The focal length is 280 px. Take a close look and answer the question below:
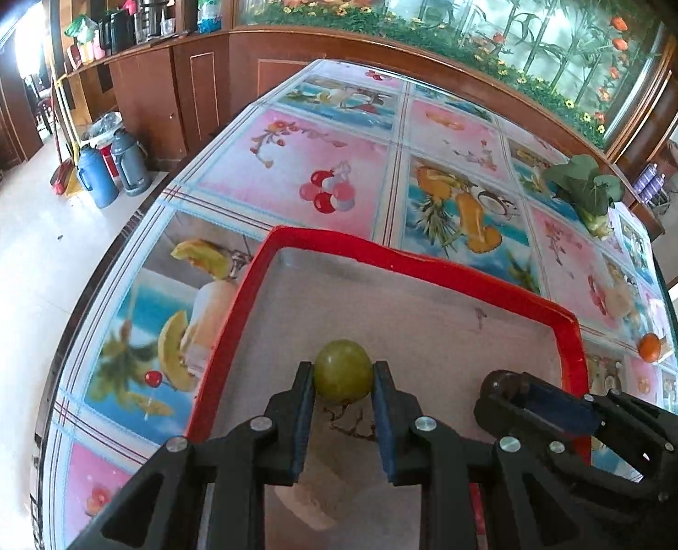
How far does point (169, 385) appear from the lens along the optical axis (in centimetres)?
10.7

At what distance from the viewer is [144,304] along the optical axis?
0.120 metres

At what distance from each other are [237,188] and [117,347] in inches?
4.88

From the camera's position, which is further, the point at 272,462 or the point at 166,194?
the point at 166,194

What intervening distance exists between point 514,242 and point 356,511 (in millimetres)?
227

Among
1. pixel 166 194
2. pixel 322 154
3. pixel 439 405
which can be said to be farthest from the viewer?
pixel 322 154

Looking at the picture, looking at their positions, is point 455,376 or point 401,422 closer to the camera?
point 401,422

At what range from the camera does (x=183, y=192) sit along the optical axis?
0.160 meters

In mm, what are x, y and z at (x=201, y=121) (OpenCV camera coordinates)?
(-626, -717, 1042)

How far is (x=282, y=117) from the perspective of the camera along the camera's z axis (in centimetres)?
23.3

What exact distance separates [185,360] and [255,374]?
0.035m

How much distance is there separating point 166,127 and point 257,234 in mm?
1314

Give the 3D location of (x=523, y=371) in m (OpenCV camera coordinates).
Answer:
(0.115, 0.058, 0.140)

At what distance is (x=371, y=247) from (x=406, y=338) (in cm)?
5.0

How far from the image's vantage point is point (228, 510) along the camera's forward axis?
0.137 feet

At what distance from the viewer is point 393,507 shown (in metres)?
0.093

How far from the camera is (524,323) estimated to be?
151 mm

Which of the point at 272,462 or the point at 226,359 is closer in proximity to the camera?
the point at 272,462

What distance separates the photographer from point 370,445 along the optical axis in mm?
109

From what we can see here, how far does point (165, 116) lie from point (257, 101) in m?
1.146

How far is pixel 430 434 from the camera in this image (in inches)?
2.67

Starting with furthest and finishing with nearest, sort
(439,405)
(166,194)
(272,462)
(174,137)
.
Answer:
(174,137) → (166,194) → (439,405) → (272,462)

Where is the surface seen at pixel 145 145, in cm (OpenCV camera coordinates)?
(-97.7, -68.3, 107.6)
